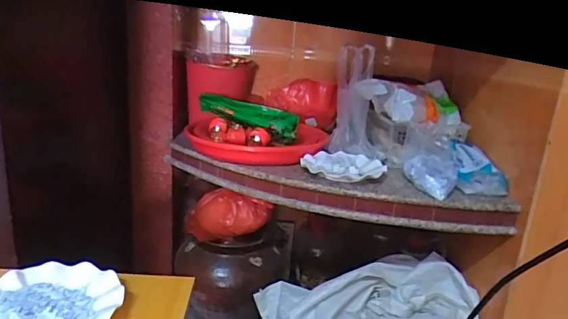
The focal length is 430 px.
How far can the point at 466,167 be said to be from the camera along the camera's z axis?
2.810 feet

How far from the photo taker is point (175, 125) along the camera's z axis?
3.823 ft

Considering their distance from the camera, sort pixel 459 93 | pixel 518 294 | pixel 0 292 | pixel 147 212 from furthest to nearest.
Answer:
pixel 147 212 → pixel 459 93 → pixel 518 294 → pixel 0 292

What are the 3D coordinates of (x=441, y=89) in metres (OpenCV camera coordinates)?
(0.408, -0.182, 1.110)

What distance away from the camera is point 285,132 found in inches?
41.15

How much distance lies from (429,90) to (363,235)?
0.485 metres

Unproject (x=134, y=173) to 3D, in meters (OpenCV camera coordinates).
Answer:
(-0.428, 0.040, 1.221)

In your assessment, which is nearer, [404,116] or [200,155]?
[404,116]

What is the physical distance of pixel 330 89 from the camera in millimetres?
1156

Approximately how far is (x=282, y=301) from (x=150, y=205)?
48.8 cm

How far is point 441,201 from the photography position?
82.8 cm

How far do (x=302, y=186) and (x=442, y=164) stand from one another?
284mm

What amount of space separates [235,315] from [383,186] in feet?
1.884

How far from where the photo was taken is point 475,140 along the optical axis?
3.230ft

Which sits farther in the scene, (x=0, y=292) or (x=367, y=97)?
(x=367, y=97)

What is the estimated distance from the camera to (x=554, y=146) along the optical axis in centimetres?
74.8

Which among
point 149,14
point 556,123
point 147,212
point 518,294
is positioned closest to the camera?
point 556,123

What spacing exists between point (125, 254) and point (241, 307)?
417mm

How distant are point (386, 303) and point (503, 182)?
0.411 metres

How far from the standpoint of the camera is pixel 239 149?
942mm

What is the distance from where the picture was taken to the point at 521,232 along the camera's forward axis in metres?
0.810

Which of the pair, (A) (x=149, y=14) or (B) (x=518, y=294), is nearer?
(B) (x=518, y=294)

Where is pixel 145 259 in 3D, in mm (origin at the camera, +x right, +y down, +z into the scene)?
(-434, 314, 1336)
